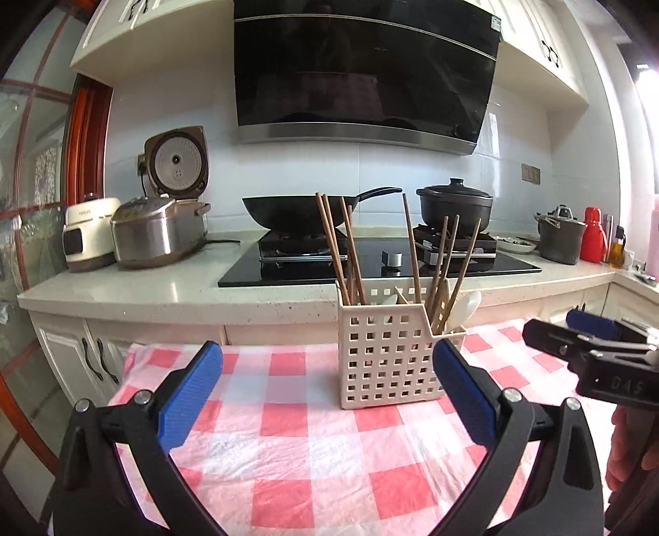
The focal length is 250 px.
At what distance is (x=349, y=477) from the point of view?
190 mm

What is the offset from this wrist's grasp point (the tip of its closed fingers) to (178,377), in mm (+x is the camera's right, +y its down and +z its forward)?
(-58, 6, -51)

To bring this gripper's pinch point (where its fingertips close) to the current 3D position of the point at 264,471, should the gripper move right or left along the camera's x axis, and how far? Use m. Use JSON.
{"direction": "left", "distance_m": 0.064}

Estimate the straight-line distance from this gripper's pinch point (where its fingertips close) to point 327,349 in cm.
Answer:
30.4

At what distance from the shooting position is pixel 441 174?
3.115 feet

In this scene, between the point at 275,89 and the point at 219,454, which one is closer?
the point at 219,454

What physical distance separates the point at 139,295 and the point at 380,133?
2.831ft

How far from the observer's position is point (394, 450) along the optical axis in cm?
21.9

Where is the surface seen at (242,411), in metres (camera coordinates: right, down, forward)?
(-0.110, 0.178, 0.276)

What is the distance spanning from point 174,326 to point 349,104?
2.623ft

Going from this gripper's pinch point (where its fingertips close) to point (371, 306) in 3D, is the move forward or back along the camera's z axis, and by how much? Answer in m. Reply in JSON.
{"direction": "forward", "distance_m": 0.108}

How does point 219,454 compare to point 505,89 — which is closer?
point 219,454

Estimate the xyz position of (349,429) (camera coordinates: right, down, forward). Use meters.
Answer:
(0.024, 0.183, 0.255)

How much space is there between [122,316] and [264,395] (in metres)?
0.32

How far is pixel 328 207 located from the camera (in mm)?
307

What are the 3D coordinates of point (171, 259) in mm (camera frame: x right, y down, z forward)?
(-428, -31, 601)

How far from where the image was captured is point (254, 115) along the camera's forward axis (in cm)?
70.0

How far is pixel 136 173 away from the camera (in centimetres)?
80.7

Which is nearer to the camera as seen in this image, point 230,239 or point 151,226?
point 151,226

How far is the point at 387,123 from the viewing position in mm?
762

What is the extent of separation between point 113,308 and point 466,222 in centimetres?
86.1

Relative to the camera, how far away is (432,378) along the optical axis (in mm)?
277

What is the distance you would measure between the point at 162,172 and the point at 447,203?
952 millimetres

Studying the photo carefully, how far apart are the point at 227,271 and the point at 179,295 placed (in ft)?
0.42

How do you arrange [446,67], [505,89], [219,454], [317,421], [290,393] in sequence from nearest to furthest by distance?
[219,454], [317,421], [290,393], [446,67], [505,89]

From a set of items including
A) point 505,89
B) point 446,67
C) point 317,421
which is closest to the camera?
point 317,421

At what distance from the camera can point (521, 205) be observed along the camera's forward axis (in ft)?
3.38
